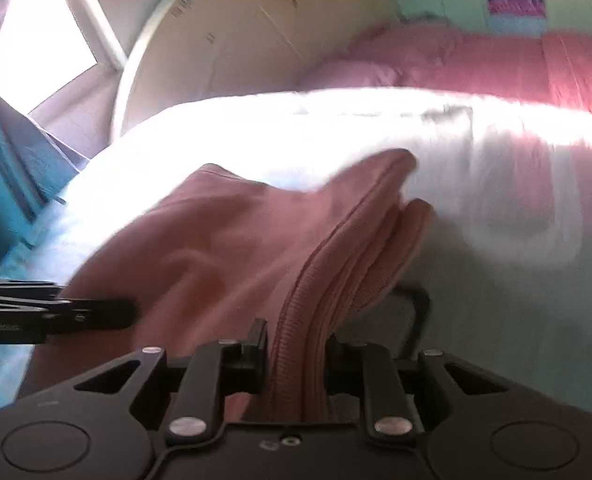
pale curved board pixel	252,30
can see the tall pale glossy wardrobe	no
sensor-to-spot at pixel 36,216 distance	57.2 cm
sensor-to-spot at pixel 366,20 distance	158.1 cm
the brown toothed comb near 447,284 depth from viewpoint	not in frame
